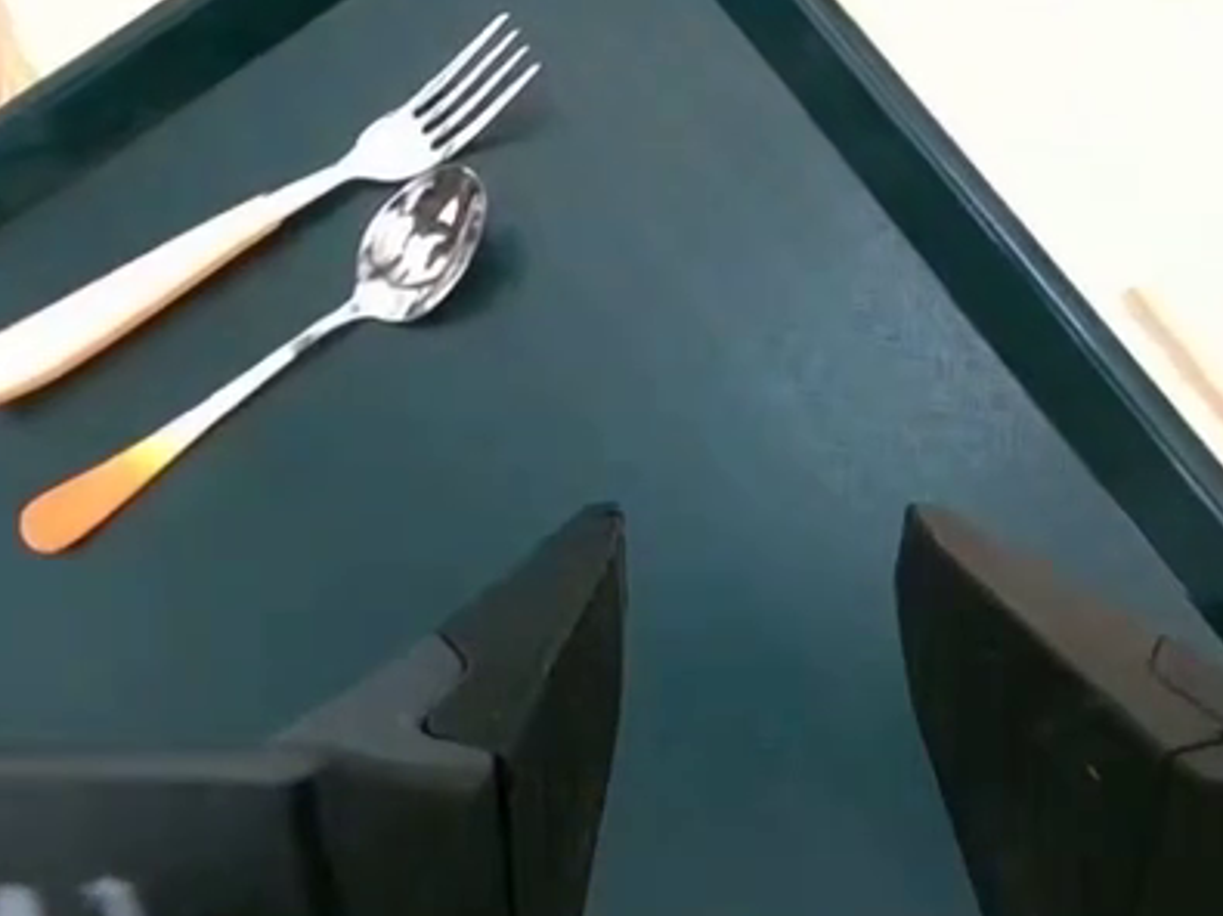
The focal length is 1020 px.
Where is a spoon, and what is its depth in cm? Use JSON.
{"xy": [425, 230], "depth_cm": 30.1}
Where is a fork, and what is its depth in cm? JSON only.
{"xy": [413, 140], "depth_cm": 31.7}
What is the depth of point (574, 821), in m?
0.079
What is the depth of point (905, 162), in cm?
29.8
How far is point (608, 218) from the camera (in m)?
0.307
